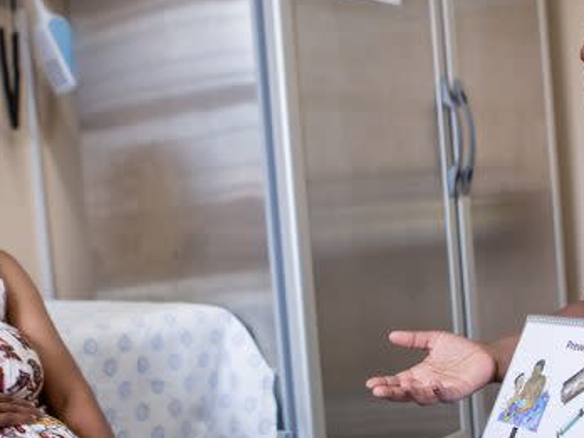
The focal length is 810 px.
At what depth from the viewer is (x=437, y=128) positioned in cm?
198

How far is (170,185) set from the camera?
1818 millimetres

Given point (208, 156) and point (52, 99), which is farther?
point (52, 99)

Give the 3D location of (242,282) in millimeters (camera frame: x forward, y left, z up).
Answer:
(1668, 100, -131)

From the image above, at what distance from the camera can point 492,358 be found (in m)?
1.05

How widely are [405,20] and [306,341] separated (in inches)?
32.5

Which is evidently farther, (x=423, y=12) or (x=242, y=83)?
(x=423, y=12)

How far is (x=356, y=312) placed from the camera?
1706mm

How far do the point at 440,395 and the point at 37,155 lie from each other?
1429 mm

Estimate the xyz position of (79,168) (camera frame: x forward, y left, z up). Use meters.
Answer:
(2.12, 0.54, 0.13)

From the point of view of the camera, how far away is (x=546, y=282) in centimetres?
244

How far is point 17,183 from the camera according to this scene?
210cm

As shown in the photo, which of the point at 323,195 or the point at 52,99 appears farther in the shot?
the point at 52,99

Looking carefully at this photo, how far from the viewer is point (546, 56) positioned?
2525mm

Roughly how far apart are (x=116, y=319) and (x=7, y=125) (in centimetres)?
78

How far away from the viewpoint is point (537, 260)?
7.88 feet

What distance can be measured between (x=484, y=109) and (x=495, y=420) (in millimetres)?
1383

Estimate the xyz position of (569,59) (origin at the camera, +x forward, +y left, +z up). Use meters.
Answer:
(2.71, -0.95, 0.54)

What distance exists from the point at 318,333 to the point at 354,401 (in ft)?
0.64

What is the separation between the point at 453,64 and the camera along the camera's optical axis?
2054 millimetres

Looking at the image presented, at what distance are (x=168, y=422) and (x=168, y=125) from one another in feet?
2.11
